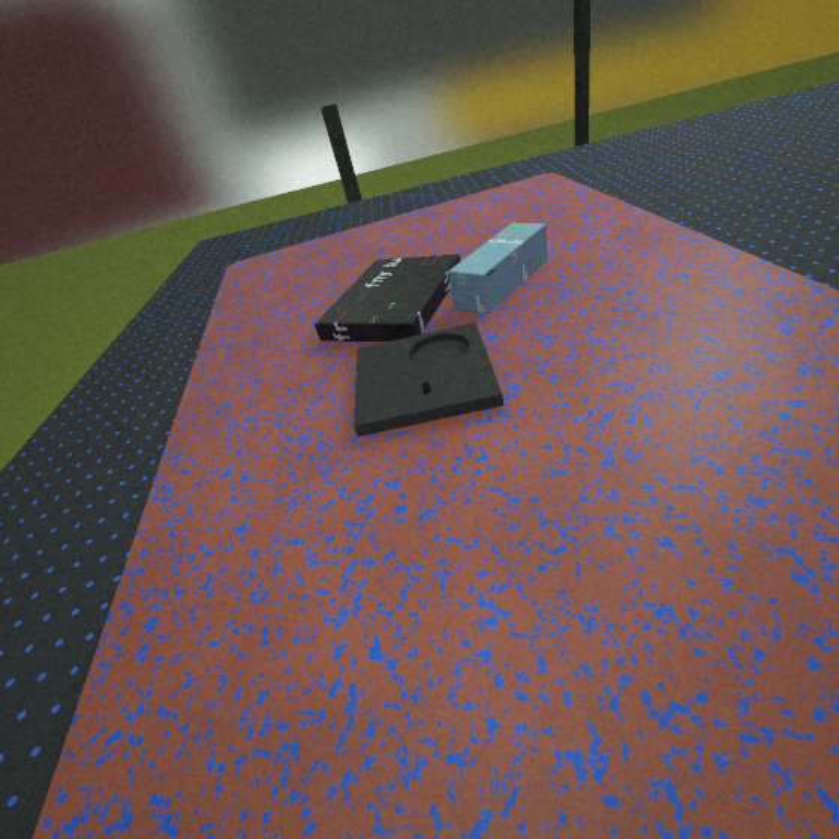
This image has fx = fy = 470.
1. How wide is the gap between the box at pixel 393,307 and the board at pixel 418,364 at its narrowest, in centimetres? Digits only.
0.5
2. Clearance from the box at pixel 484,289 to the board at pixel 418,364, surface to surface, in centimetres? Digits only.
2.5
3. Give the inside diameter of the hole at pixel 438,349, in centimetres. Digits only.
4.1
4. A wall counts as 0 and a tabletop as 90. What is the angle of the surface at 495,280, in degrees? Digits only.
0
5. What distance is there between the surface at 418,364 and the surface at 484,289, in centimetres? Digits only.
7.9
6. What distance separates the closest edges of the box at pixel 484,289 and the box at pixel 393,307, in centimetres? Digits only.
1.5
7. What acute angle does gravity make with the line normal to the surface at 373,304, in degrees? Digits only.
0
